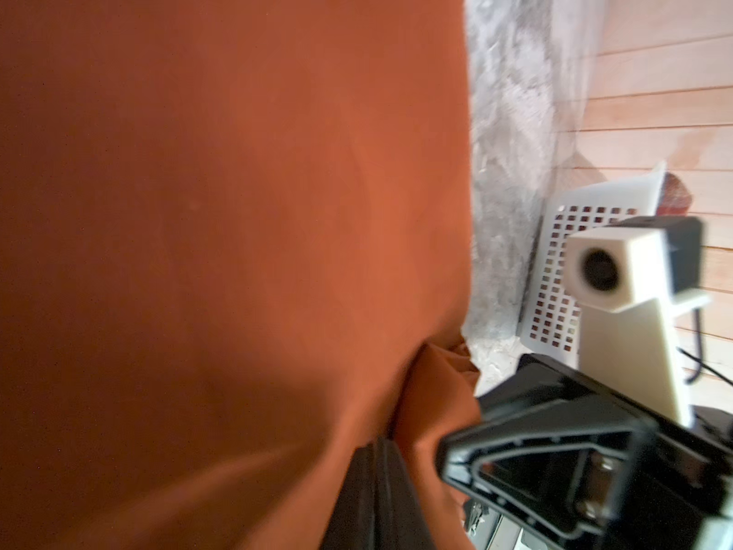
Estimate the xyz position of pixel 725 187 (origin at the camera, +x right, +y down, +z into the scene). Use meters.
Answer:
(0.596, -0.136, 0.492)

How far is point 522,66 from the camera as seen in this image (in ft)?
0.699

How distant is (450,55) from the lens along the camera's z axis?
0.109 meters

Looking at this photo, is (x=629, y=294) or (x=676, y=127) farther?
(x=676, y=127)

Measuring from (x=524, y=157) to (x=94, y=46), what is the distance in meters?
0.291

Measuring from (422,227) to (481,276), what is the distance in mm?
130

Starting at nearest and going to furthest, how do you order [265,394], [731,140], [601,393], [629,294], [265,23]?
1. [265,23]
2. [265,394]
3. [629,294]
4. [601,393]
5. [731,140]

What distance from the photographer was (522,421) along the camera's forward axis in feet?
0.424

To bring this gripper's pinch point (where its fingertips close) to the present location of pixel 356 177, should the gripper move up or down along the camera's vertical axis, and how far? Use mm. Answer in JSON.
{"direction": "up", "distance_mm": 76}

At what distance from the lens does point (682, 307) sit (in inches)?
4.79

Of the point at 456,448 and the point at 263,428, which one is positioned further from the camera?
the point at 456,448

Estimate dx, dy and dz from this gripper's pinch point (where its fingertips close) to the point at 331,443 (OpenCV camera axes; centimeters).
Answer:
(-1.5, 0.0, 0.7)

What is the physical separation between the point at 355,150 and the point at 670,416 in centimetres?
17.0

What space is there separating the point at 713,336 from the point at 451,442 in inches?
27.12

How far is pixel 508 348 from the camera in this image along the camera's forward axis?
0.383 m

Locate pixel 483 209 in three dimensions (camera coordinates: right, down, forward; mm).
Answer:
(77, -40, 201)

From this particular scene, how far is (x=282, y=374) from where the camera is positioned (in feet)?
0.258

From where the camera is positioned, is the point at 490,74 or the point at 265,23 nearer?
the point at 265,23

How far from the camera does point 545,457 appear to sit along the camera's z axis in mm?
132

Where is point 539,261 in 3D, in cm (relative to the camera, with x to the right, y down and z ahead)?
(22.1, -1.5, 38.5)

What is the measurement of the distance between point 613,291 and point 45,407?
17.3cm

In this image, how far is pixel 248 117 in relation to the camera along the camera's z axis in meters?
0.057

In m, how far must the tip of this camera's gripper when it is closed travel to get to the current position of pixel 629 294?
0.115

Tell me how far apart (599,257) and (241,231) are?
144 mm

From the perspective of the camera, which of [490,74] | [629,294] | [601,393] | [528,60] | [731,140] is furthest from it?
[731,140]

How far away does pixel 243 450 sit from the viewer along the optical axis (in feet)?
0.244

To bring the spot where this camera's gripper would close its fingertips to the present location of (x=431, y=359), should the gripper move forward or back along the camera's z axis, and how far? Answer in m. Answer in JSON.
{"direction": "forward", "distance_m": 0.051}
